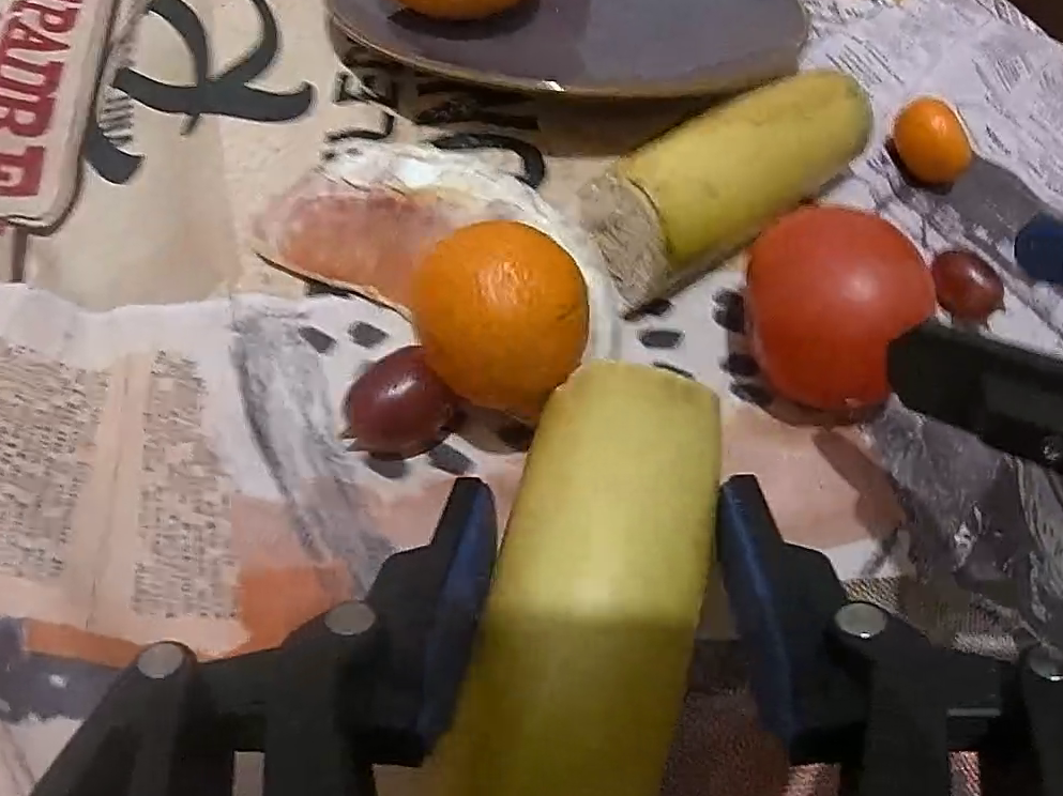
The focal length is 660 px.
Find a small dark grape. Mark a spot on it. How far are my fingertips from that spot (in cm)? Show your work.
Where the fingertips would meet: pixel (609, 498), depth ≈ 13.1 cm
Small dark grape: pixel (400, 398), depth ≈ 13.2 cm
Ahead = object depth − fingertip depth = 13.2 − 13.1 = 0.1 cm
Right of the fingertips ≈ -4.3 cm
Down from the fingertips ≈ -2.0 cm
Straight-line distance = √(ahead² + right² + down²) = √(0.1² + (-4.3)² + (-2.0)²) = 4.7 cm
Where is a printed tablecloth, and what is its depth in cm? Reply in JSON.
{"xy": [73, 366], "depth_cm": 13.1}
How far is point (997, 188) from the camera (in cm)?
23.8
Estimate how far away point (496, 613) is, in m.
0.096
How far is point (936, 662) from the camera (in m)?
0.069
